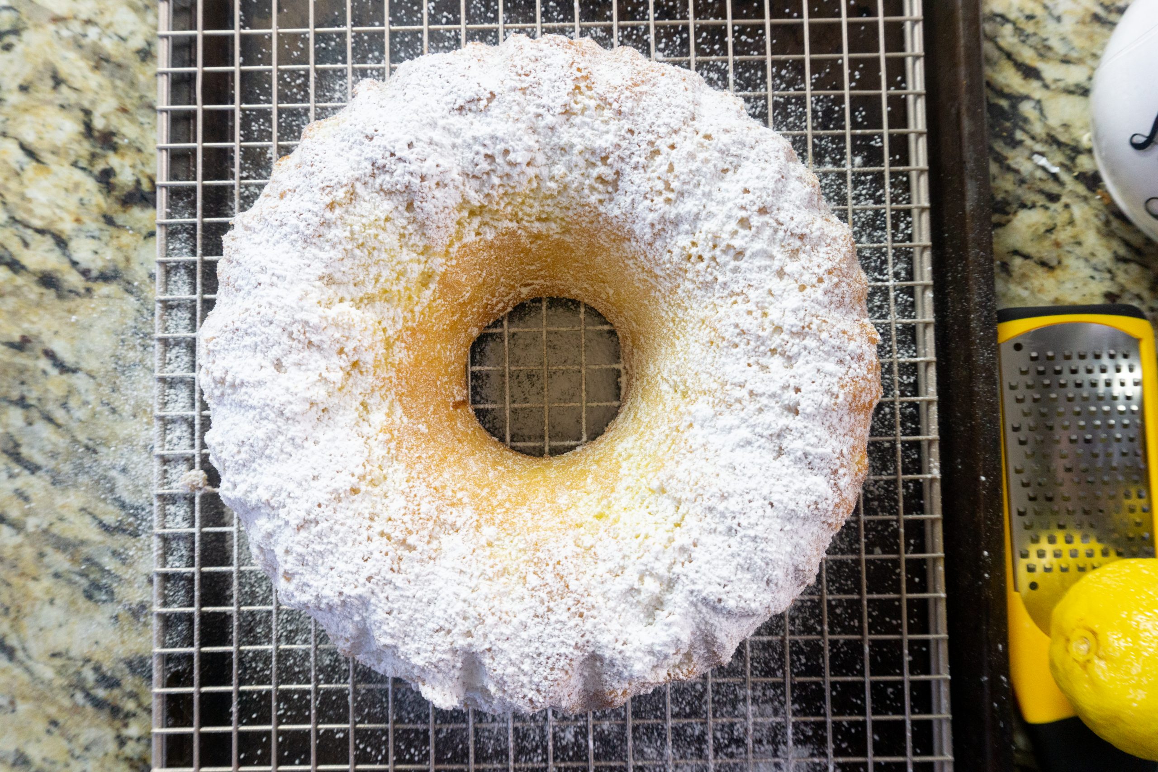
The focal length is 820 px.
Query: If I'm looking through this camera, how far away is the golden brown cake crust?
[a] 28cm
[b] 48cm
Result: a
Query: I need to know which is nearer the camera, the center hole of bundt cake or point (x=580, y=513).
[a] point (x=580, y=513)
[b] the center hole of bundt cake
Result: a
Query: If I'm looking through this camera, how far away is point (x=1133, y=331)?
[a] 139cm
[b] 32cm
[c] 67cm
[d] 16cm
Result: b
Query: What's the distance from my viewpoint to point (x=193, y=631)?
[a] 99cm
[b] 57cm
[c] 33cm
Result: c
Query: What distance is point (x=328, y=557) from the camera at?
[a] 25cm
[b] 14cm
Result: a
